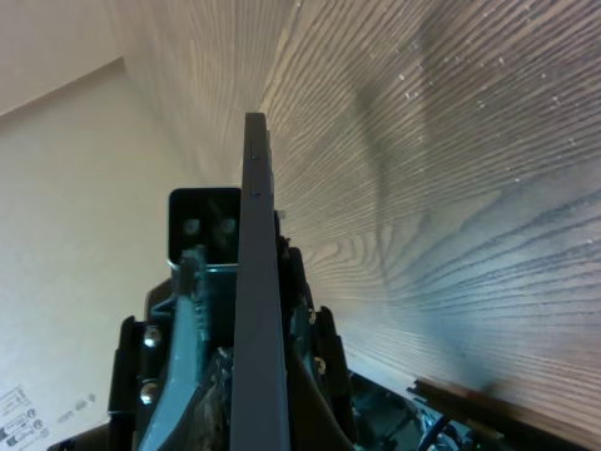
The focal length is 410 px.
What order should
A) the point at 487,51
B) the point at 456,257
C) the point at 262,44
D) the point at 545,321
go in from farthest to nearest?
the point at 262,44 > the point at 456,257 > the point at 545,321 > the point at 487,51

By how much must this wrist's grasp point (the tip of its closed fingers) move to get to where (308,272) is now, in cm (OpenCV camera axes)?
(1.8, 3.5, 51.2)

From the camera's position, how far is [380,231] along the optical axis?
0.356 metres

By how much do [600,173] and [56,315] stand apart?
2.950ft

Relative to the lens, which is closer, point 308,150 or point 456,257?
point 456,257

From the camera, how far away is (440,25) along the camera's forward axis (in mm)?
192

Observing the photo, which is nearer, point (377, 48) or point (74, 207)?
point (377, 48)

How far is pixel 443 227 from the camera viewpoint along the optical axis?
28.1 cm

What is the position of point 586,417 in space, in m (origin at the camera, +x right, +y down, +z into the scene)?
(0.187, 0.126, 0.279)

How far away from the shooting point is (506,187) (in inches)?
8.58

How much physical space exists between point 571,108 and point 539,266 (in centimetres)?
9.7

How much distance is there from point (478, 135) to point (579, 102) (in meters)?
0.051

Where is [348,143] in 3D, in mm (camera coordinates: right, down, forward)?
(36, -62, 313)

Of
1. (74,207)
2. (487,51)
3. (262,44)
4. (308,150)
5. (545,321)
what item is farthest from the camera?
(74,207)

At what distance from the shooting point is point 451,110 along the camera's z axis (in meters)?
0.216

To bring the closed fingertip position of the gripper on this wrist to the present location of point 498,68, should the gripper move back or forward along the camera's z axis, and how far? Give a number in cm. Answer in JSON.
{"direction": "forward", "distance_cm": 8.7}

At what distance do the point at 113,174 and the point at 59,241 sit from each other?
0.586ft

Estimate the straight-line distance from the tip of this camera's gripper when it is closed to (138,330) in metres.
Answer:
0.109

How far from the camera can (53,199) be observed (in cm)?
81.9

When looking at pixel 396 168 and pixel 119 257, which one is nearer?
pixel 396 168

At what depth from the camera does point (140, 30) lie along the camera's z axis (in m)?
0.574

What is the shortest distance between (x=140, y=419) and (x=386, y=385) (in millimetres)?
546

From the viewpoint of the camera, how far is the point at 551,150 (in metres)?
0.186

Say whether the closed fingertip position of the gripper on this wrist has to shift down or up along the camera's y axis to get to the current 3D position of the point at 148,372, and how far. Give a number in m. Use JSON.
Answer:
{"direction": "down", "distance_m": 0.022}

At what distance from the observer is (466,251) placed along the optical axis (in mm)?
277

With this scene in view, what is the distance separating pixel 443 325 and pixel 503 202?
171 mm

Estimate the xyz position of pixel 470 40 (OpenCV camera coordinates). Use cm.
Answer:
(7.5, -8.2, 18.5)
